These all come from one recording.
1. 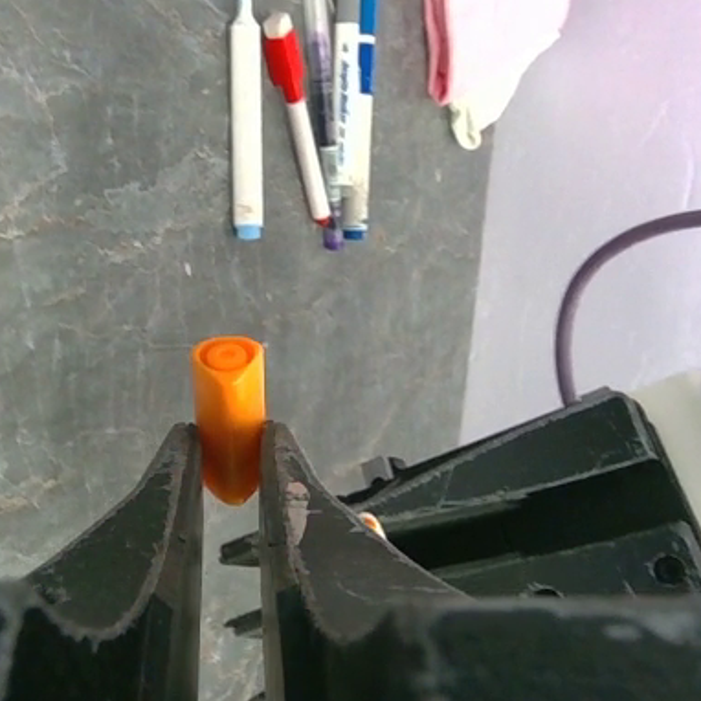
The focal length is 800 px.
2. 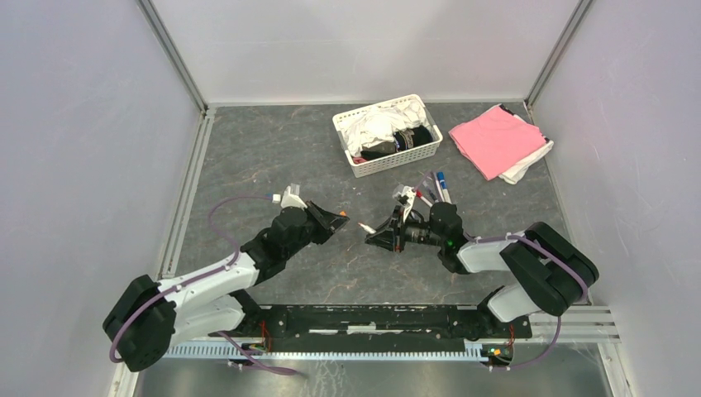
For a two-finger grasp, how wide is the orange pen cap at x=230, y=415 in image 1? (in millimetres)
around 12 millimetres

